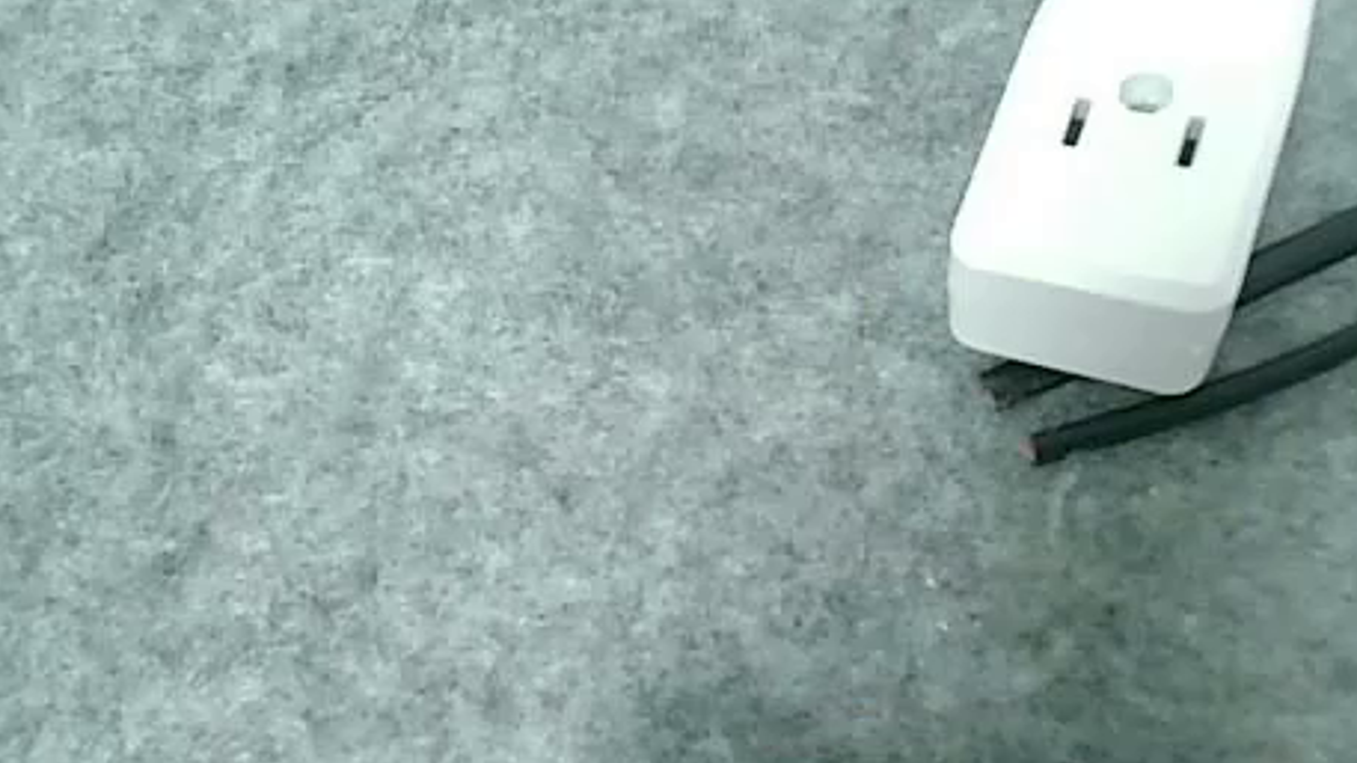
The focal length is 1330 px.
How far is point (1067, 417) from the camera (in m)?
0.16
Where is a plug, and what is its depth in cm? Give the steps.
Position in the image: (1112, 209)
Opposite edges: (1002, 98), (1269, 180)
Span in the image = √((1269 − 1002)² + (180 − 98)²) = 279 px
Actual span ≈ 2.9 cm
Depth = focal length × actual span / span in the image = 1330 × 2.9 / 279 = 13.8 cm
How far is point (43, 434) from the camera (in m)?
0.18
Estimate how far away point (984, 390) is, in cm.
16.0
